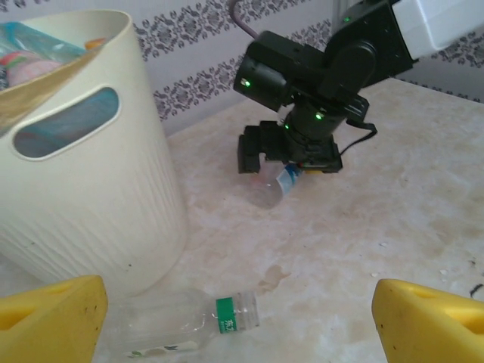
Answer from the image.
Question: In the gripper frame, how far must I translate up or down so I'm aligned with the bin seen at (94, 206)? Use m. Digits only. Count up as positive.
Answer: -0.071

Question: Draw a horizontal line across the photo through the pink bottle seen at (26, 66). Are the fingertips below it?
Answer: yes

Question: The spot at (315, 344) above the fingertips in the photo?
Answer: no

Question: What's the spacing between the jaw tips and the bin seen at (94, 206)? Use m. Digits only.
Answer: 0.233

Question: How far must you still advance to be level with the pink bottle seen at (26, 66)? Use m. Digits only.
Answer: 0.199

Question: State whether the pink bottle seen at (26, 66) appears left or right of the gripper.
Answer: left

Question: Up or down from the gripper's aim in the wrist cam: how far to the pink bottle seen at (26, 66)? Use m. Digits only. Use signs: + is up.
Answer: 0.052

